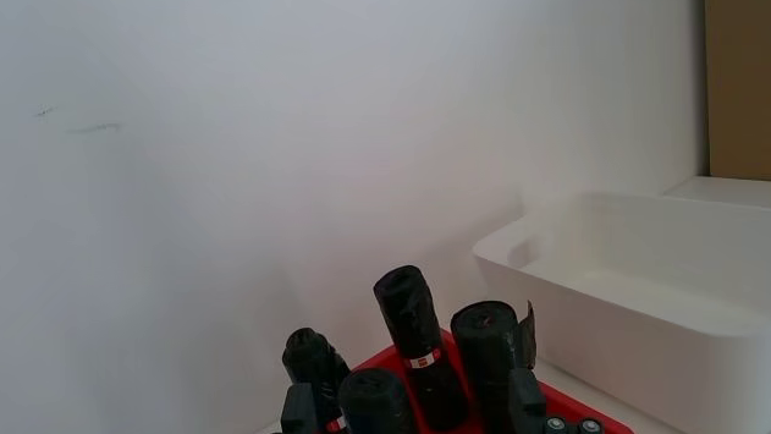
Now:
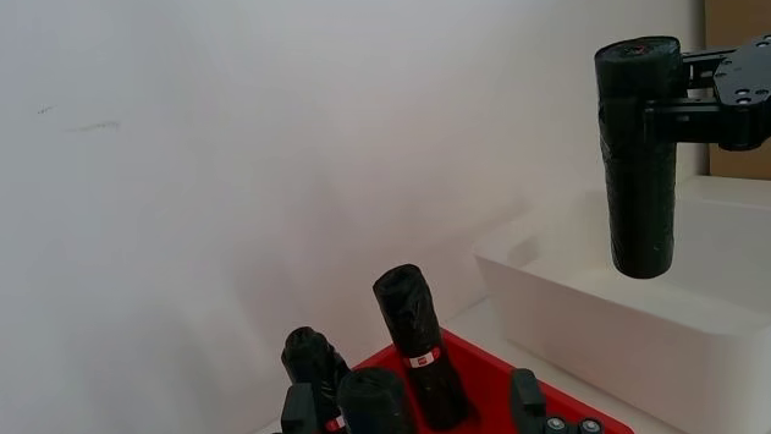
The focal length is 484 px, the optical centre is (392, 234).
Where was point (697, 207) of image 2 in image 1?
[696, 208]
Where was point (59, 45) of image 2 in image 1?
[60, 48]
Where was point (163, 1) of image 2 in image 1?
[164, 4]
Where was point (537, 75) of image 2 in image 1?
[537, 76]
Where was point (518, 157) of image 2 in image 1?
[518, 158]
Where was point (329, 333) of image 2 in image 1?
[330, 334]
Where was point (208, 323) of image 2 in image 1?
[209, 324]
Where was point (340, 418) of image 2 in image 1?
[341, 419]
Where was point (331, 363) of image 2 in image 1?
[332, 364]
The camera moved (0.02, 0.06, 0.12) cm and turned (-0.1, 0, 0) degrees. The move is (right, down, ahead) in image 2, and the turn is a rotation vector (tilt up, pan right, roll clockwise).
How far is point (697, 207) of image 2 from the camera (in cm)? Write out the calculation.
In image 1: (696, 208)
Lens distortion: small
Without the rotation = (696, 208) rotated by (0.1, 0, 0) degrees = (696, 207)
Disparity in x = 696 - 697 = -1 px, too small to triangulate
Estimated depth ≈ 48.3 cm
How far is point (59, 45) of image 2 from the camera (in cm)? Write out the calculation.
In image 1: (60, 48)
Lens distortion: small
Without the rotation = (60, 48) rotated by (0.1, 0, 0) degrees = (60, 47)
Disparity in y = 47 - 45 = 2 px, too small to triangulate
Estimated depth ≈ 39.1 cm
